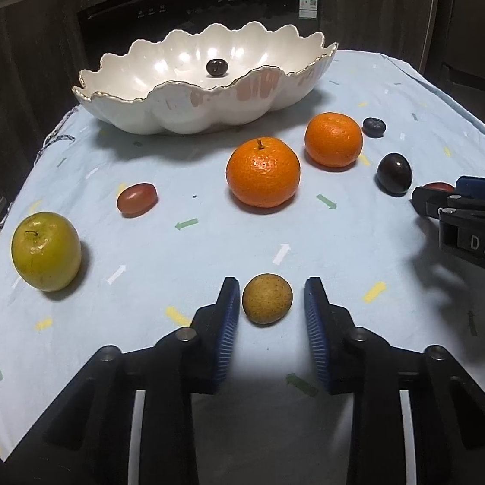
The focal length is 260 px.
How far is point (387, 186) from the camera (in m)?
0.170
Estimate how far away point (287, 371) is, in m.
0.101
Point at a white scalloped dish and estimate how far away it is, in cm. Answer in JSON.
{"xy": [158, 88], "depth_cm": 14.3}
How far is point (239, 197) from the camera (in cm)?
15.5
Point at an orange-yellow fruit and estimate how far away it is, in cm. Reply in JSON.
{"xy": [264, 170], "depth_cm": 14.6}
